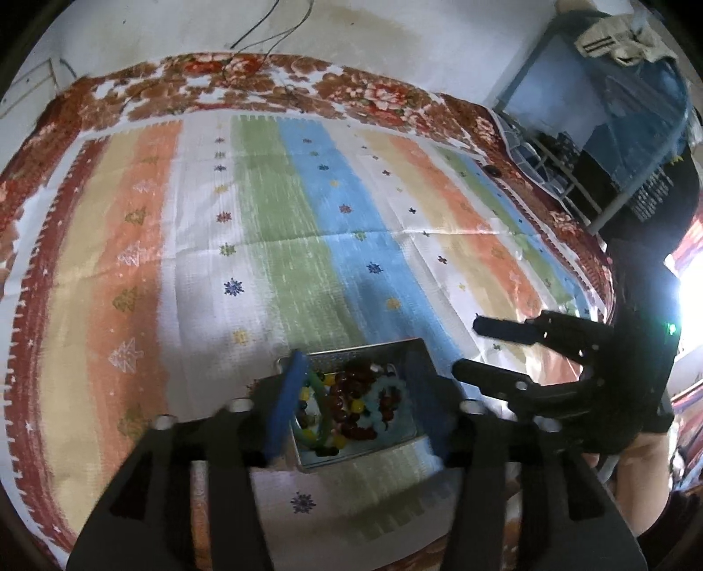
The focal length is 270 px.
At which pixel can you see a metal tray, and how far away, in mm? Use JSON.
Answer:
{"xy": [407, 352], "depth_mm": 262}

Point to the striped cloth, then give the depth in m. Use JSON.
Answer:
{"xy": [281, 246], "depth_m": 0.339}

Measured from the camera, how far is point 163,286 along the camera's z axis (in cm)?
24.7

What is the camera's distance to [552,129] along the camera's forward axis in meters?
1.30

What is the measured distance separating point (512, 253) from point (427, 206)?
245 mm

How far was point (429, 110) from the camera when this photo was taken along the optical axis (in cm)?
90.1

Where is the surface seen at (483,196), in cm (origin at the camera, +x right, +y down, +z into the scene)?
(37.6, -27.7, 69.9)

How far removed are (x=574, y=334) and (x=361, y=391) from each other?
202 mm

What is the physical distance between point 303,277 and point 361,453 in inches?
8.32

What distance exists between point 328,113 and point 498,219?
0.55 m

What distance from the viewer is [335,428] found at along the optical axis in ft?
0.77

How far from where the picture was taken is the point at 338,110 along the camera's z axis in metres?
0.68

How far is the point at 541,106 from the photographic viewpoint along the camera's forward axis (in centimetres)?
111.6

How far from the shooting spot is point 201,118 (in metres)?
0.45

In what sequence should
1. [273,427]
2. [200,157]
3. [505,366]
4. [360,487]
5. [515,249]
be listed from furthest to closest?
1. [515,249]
2. [200,157]
3. [505,366]
4. [360,487]
5. [273,427]

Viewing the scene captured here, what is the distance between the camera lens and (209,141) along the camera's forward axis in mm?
412

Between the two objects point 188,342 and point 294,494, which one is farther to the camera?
point 188,342

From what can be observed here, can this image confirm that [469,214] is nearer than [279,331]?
No

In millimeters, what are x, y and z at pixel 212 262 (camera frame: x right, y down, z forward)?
(-171, -33, 289)
